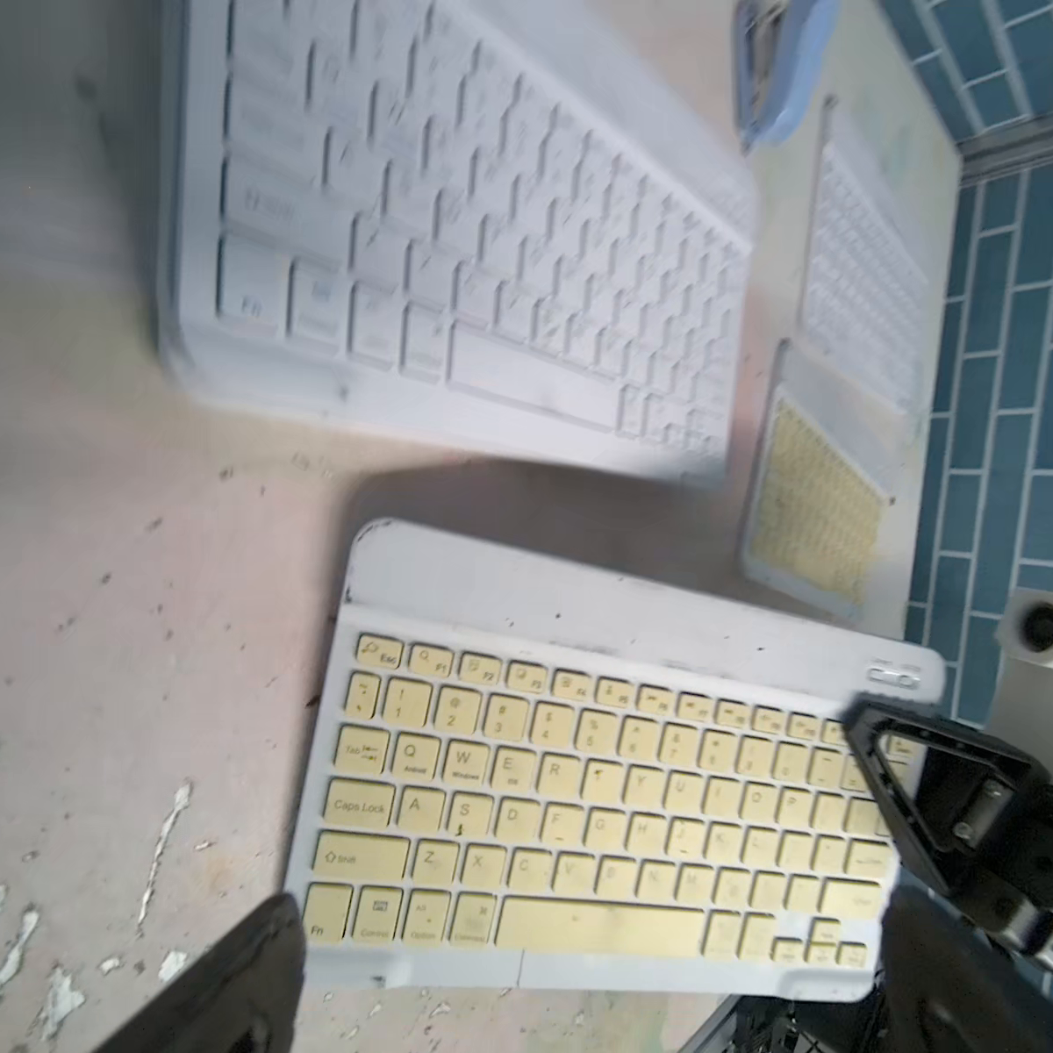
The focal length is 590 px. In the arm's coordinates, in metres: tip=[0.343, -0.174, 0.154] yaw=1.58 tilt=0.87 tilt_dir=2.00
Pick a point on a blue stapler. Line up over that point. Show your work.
Blue stapler: at (772, 41)
Spot straight below the gripper: (279, 685)
Error right in the picture ~ 0.249 m
Error up in the picture ~ 0.266 m
Picture right, in the arm's axes = (cos(yaw), sin(yaw)) = (cos(1.58), sin(1.58)) = (-0.009, 1.000)
Picture up, in the arm's axes = (-sin(yaw), cos(yaw)) = (-1.000, -0.009)
Move = error right * picture right + error up * picture up = 0.249 * (-0.009, 1.000) + 0.266 * (-1.000, -0.009) = (-0.268, 0.247) m
New position = tip + move = (0.343, -0.174) + (-0.268, 0.247) = (0.075, 0.073) m
Distance to move = sqrt((-0.268)**2 + 0.247**2) = 0.364 m
Lined up before the move (within 0.02 m)? 0.364 >= 0.02, so no
